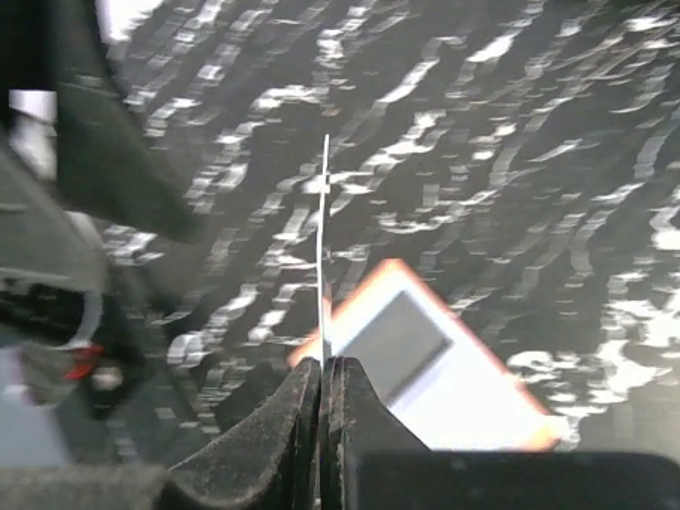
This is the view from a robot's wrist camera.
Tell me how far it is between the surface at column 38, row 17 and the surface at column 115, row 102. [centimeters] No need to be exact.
4 centimeters.
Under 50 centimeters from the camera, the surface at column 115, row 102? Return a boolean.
True
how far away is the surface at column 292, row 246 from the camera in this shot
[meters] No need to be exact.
0.46 meters.
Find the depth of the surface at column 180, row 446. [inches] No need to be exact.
18 inches.
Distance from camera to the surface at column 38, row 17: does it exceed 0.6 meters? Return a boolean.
False
